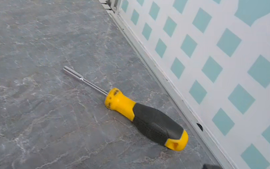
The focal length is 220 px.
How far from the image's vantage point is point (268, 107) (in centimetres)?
32.7

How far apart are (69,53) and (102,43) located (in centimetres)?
7.5

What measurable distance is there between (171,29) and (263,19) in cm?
17.4

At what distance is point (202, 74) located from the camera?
16.14 inches

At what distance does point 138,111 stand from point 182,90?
0.18m

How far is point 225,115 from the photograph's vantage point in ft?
1.25

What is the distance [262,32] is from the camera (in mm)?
318

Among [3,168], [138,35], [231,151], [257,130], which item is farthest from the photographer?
[138,35]

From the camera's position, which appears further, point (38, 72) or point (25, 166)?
point (38, 72)

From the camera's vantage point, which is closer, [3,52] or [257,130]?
[3,52]

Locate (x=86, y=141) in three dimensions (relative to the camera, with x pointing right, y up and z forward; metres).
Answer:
(-0.057, -0.060, 0.259)

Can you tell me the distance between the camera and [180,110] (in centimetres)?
37.2

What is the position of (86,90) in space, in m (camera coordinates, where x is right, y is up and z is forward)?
(-0.071, -0.007, 0.314)

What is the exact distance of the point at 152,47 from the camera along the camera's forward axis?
1.683ft

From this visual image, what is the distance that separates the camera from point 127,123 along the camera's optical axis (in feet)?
0.98

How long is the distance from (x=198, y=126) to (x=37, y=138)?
255 millimetres

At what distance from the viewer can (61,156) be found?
236 millimetres
